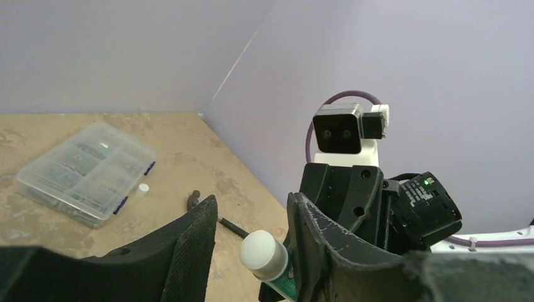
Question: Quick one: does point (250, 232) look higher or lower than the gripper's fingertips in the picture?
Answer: Lower

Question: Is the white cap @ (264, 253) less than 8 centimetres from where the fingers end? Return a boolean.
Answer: True

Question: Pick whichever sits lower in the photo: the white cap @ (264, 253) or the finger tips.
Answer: The white cap @ (264, 253)

